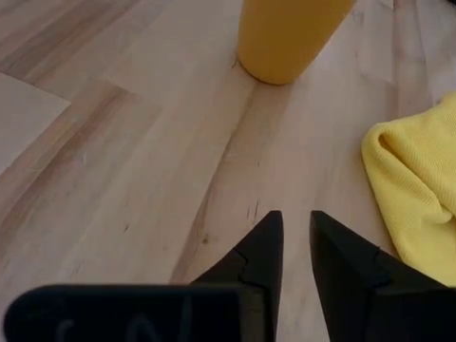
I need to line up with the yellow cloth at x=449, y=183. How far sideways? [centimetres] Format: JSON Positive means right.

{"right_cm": 12.0}

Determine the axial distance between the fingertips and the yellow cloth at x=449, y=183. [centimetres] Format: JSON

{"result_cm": 11.1}

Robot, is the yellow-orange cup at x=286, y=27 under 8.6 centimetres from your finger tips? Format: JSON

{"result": false}

